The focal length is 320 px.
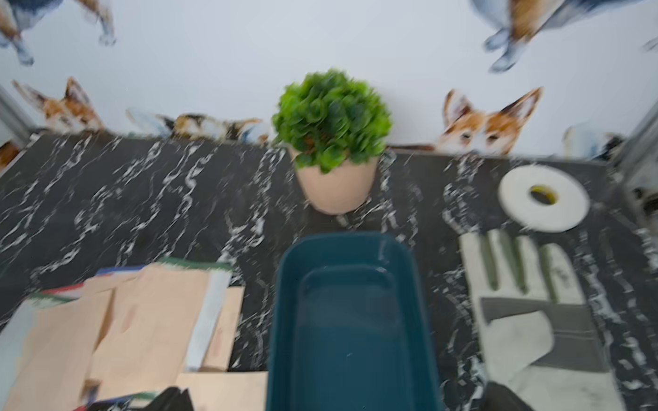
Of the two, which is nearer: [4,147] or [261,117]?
[261,117]

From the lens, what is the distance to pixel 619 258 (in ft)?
1.38

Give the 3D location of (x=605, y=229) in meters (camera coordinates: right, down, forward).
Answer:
(0.406, 0.034, 0.449)

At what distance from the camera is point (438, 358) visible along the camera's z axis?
14.15 inches

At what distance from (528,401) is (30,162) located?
88.6cm

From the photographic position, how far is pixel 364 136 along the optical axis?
0.38m

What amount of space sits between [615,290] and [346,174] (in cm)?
37.8

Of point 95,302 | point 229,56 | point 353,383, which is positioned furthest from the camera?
point 229,56

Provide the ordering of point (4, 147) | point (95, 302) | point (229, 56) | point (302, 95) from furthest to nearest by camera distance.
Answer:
point (4, 147), point (229, 56), point (95, 302), point (302, 95)

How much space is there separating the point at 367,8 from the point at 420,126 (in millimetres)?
205

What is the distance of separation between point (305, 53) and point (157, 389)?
476 mm

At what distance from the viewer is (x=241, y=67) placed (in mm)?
547

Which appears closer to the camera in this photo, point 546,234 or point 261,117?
point 546,234

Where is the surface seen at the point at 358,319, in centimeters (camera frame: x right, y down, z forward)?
(3.7, 13.4, 38.8)

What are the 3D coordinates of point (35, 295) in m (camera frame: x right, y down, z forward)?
(-0.409, 0.118, 0.444)

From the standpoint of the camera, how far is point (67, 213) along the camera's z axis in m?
0.54

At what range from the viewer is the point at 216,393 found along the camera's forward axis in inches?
13.66

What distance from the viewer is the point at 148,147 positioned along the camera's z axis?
0.63 metres

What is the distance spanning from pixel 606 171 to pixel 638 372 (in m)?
0.32

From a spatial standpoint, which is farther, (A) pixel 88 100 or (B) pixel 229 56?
(A) pixel 88 100

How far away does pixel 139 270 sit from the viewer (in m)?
0.46

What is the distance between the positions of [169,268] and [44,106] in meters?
0.50

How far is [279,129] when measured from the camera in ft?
1.34
